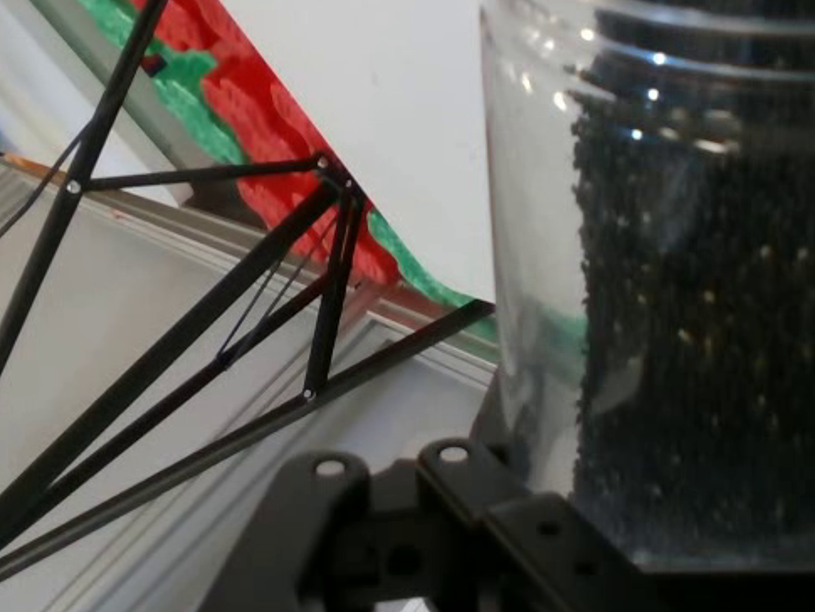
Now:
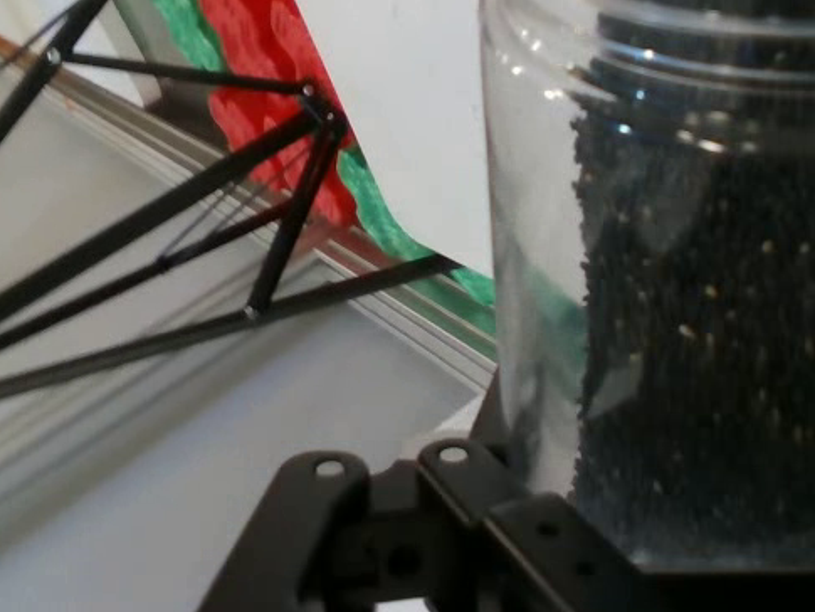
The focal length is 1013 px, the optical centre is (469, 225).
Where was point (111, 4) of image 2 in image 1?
[126, 116]
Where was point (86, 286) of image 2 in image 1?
[159, 391]
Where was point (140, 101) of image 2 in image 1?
[173, 202]
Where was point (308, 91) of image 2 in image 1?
[322, 164]
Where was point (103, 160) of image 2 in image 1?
[156, 261]
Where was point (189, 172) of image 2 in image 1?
[236, 258]
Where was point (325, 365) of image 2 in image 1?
[400, 424]
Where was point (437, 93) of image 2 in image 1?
[437, 149]
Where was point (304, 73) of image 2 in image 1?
[316, 146]
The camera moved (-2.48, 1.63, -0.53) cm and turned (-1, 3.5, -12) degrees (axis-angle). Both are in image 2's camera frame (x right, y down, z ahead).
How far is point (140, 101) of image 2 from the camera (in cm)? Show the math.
Same point in image 1: (173, 202)
Lens distortion: small
With the camera's turn undone = (173, 202) rotated by (1, -3.5, 12) degrees = (118, 115)
Disparity in x = 118 - 140 = -22 px
Pixels from centre = 118 - 469 = -351 px
Depth = (focal length * move right - pixels from centre * move ahead) / disparity = (1013 * (-2.48) - (-351) * (-0.53)) / (-22) = (-2512.24 - 186.03) / (-22) = -2698.27 / (-22) = 122.6 cm
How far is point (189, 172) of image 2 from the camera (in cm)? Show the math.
Same point in image 1: (236, 258)
Lens distortion: small
With the camera's turn undone = (236, 258) rotated by (1, -3.5, 12) degrees = (170, 184)
Disparity in x = 170 - 189 = -19 px
Pixels from centre = 170 - 469 = -299 px
Depth = (focal length * move right - pixels from centre * move ahead) / disparity = (1013 * (-2.48) - (-299) * (-0.53)) / (-19) = (-2512.24 - 158.47) / (-19) = -2670.71 / (-19) = 140.6 cm
